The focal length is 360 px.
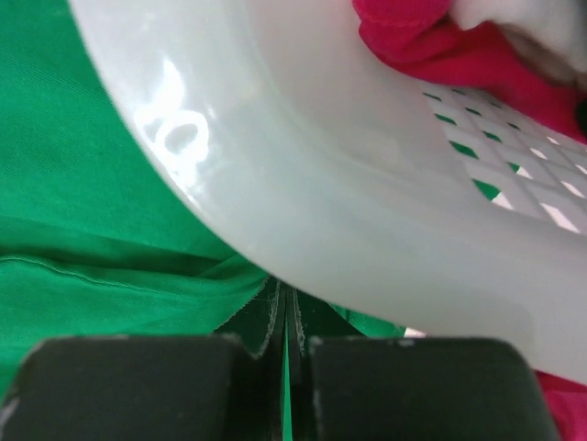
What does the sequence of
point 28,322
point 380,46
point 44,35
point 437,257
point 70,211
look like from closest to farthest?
point 437,257 < point 380,46 < point 44,35 < point 70,211 < point 28,322

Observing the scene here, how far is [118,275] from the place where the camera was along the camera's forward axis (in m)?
0.148

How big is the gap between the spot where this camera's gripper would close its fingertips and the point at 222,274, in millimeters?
27

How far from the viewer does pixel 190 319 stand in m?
0.156

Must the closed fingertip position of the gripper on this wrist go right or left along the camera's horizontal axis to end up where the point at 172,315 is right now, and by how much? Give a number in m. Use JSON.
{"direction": "left", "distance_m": 0.049}

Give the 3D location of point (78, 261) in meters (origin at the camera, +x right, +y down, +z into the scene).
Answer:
(-0.090, 0.017, 0.150)

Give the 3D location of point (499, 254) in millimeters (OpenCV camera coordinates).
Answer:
(23, 4, 40)

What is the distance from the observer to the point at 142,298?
0.149 metres

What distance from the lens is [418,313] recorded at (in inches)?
1.59

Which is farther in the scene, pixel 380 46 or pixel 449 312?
pixel 380 46

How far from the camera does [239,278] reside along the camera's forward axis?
0.148 m

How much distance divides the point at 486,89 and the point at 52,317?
0.180 metres

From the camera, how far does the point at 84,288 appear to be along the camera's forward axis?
0.487 feet

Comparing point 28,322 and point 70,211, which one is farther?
point 28,322

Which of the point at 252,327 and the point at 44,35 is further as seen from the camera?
the point at 44,35

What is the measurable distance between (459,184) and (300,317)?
0.054 meters

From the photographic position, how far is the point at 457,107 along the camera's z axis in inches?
3.10

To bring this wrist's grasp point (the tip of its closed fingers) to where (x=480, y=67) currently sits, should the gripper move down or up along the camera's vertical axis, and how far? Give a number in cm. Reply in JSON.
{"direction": "up", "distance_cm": 5.6}

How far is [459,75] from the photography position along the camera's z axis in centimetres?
8.4

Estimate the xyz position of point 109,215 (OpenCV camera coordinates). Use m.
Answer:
(-0.069, -0.002, 0.134)

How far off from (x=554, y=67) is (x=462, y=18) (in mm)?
28

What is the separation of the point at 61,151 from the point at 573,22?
5.82 inches

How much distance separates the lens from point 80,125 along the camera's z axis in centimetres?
12.2

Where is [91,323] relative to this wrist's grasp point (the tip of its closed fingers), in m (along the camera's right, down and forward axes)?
(-0.084, 0.023, 0.004)

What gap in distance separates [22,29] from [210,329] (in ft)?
0.418

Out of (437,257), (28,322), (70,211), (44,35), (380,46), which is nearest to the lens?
(437,257)

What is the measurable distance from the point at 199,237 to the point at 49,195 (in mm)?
55
